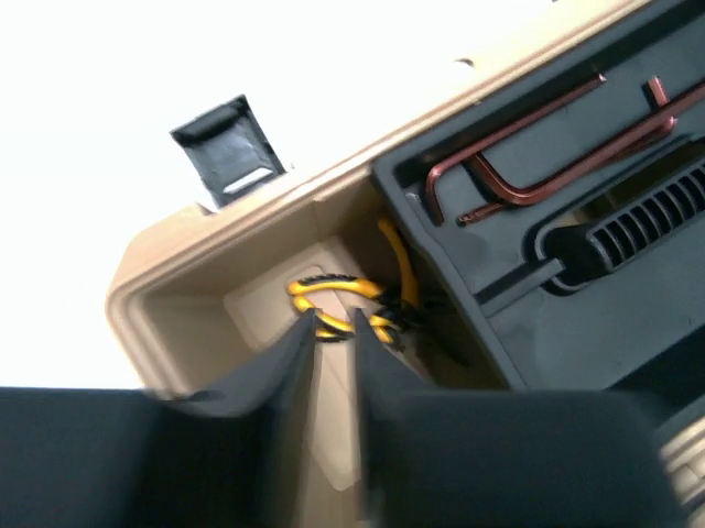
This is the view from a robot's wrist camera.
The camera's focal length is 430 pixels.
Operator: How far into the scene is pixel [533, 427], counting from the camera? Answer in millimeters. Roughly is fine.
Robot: 32 mm
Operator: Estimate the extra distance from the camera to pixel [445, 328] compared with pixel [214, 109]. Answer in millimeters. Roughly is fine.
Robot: 135 mm
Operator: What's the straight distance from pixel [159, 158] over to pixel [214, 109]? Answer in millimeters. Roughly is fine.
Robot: 176 mm
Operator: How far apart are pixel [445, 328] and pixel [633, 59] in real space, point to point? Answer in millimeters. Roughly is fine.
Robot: 235 mm
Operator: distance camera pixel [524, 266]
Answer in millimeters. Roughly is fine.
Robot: 262 mm
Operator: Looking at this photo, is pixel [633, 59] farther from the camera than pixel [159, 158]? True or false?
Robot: false
